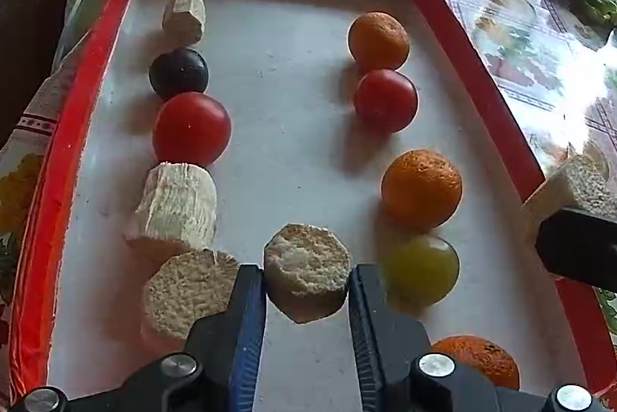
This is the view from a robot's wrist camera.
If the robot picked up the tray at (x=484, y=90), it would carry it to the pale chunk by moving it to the left in the frame.
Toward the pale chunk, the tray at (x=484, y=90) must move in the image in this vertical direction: down.
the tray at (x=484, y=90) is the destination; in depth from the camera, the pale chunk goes farther
